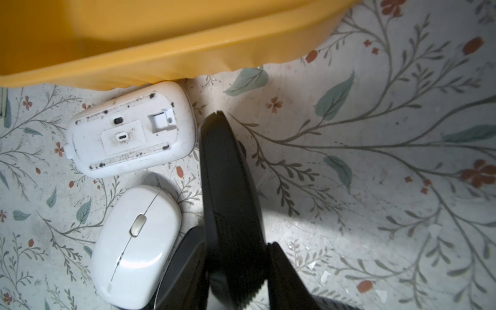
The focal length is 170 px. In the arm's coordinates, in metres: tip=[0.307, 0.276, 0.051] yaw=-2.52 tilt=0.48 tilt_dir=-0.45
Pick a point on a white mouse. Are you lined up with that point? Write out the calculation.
White mouse: at (140, 230)
Where the gripper would land: (254, 217)
Gap right in the image: about -0.085 m
Gap up in the image: about -0.009 m
Image right, in the arm's axes = (cos(yaw), sin(yaw)) = (cos(-2.52), sin(-2.52)) = (-0.813, -0.582)
Image up, in the arm's axes = (-sin(yaw), cos(yaw)) = (0.582, -0.813)
Move = gap right * image right + gap up * image up = -0.085 * (-0.813, -0.582) + (-0.009) * (0.582, -0.813) = (0.064, 0.057) m
New position = tip + move = (0.307, 0.276) + (0.064, 0.057) = (0.371, 0.333) m
Length of the move = sqrt(0.064^2 + 0.057^2) = 0.086 m
Lined up (within 0.02 m)? 0.086 >= 0.02, so no
